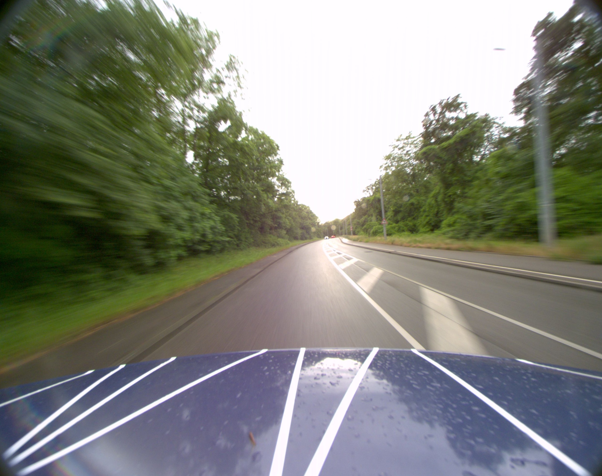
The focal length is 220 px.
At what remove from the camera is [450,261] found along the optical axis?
1102 cm

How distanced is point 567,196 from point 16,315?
1986 cm

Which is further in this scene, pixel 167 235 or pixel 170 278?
pixel 170 278

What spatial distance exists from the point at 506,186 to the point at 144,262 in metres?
19.7

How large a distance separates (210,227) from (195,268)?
3448 mm

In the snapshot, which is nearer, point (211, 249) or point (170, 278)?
point (170, 278)

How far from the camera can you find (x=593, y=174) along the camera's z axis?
12905mm

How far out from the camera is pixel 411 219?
33739 millimetres

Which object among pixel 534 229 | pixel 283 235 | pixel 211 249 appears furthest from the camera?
pixel 283 235

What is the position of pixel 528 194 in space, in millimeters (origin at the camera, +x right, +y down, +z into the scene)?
(12367, -2345, 11630)

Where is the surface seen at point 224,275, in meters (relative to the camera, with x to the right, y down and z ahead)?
(-3.29, 1.62, 9.28)

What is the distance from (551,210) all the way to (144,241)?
19345 mm

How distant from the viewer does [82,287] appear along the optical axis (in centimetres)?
623

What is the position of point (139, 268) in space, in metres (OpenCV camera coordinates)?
(-6.29, 1.19, 8.47)

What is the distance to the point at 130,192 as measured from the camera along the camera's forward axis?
4.77 metres

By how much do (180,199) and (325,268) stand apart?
25.9 feet

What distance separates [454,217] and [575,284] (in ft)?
65.9

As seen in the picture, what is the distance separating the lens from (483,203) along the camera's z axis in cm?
1556

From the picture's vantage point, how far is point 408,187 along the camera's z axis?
3418 cm

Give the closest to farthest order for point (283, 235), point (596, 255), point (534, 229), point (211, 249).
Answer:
point (596, 255), point (534, 229), point (211, 249), point (283, 235)

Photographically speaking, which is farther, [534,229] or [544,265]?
[534,229]

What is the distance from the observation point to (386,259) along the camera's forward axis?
1425 centimetres

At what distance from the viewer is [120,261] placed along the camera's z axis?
806 centimetres
